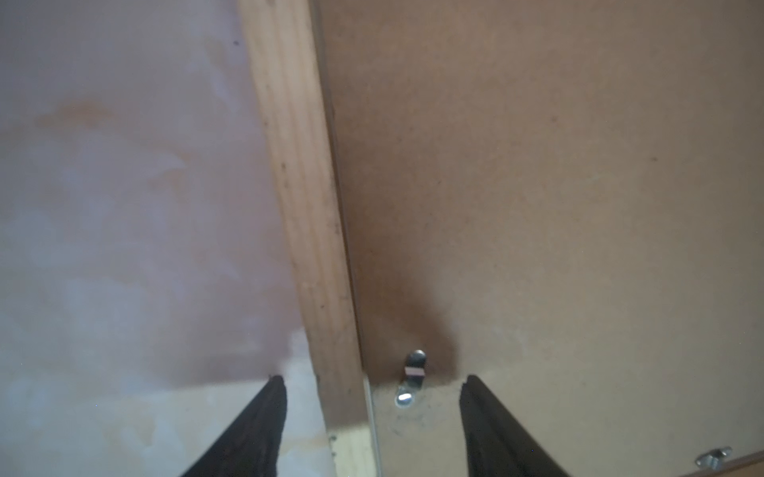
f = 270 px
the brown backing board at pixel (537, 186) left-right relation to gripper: Right
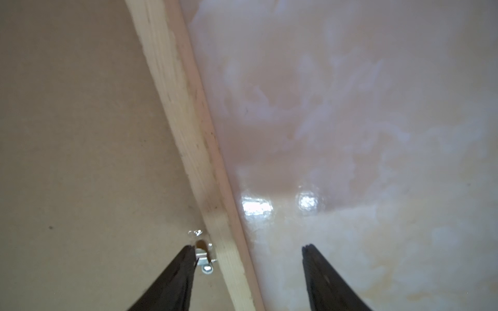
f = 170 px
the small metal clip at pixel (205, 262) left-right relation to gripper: Left
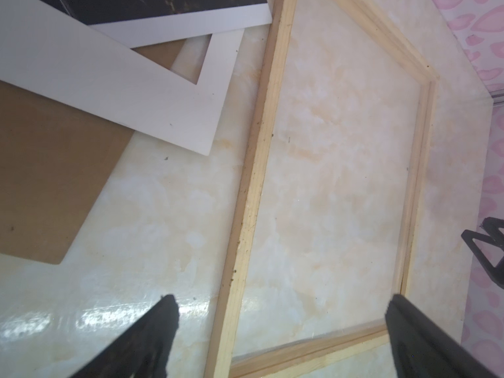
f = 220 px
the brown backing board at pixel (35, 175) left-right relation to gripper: Left
